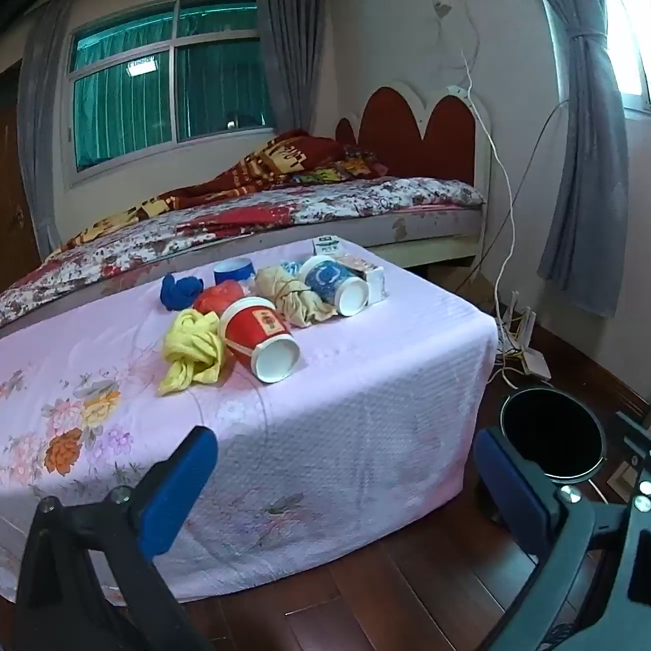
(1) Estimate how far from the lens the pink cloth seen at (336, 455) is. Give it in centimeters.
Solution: around 34.6 centimeters
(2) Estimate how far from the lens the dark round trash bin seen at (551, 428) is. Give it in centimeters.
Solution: around 55.3 centimeters
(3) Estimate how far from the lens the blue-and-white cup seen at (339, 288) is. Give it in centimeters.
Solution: around 38.7 centimeters
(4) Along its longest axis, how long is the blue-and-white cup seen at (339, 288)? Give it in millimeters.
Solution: around 105 millimeters
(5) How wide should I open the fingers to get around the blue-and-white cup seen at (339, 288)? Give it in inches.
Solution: around 2.1 inches
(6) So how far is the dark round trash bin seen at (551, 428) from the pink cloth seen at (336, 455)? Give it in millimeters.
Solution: around 519 millimeters
